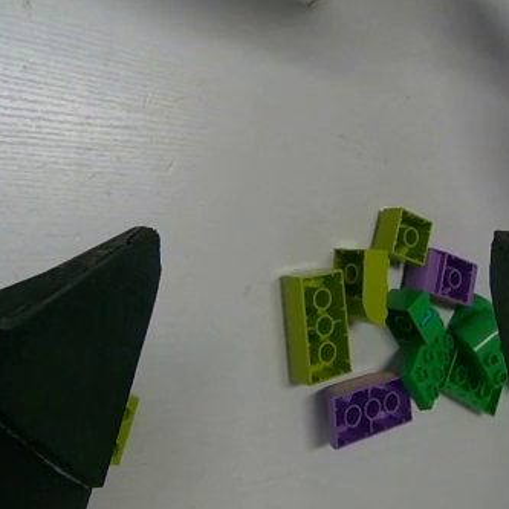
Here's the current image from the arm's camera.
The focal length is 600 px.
Which side of the image, right or left, is farther from the purple lego seen at 370,405?
Left
Were the photo printed and hung upside down on a wall, which of the purple lego seen at 370,405 or the yellow-green lego seen at 315,307 would be seen nearer the floor?
The yellow-green lego
Suppose the left side of the image were blacked out. Would the purple lego seen at 370,405 be hidden?
No
